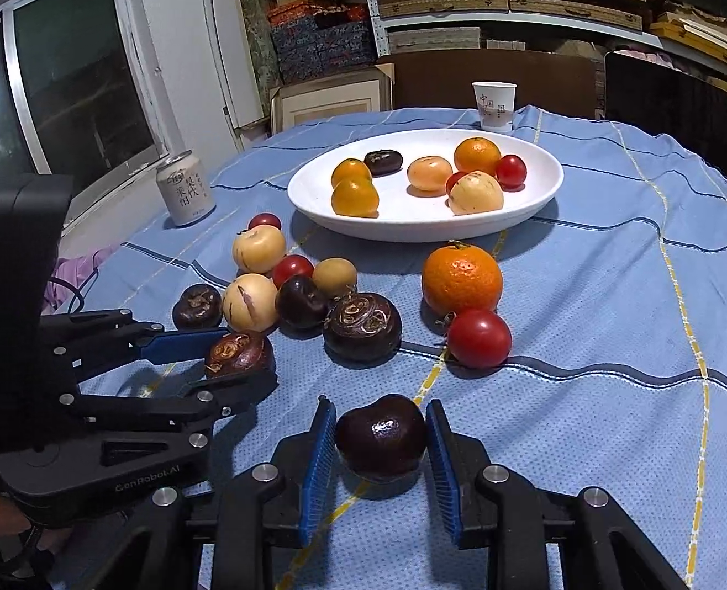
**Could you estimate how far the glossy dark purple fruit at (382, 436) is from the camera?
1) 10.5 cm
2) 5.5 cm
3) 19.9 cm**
1)

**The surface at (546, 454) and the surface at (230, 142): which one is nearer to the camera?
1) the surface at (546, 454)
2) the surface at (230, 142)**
1)

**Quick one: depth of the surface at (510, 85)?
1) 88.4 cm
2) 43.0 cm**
2)

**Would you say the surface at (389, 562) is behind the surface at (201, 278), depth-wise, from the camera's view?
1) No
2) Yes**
1)

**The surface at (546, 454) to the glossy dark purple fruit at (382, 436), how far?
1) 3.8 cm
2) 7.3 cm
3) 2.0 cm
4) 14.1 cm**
2)

